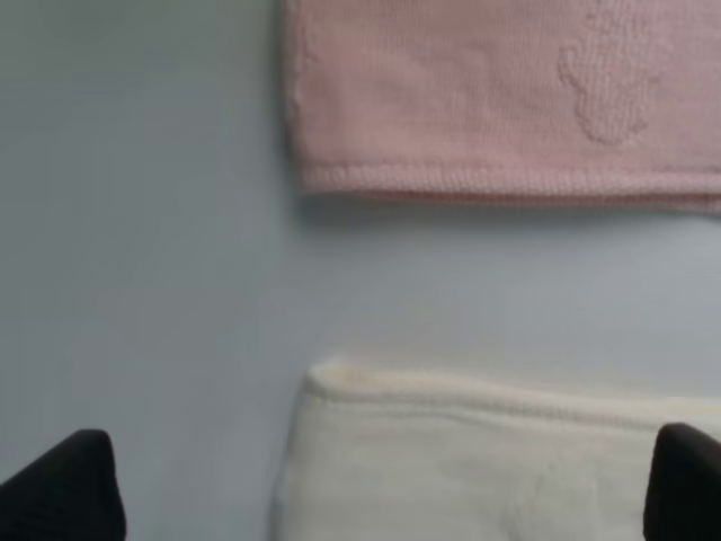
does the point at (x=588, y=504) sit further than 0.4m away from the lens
No

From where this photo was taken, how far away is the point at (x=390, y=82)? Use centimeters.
16.9cm

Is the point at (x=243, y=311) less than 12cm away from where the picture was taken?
No

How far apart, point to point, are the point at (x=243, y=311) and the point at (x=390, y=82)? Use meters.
0.072m

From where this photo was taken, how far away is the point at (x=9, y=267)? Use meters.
0.186m

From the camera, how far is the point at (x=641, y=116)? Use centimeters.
17.6cm

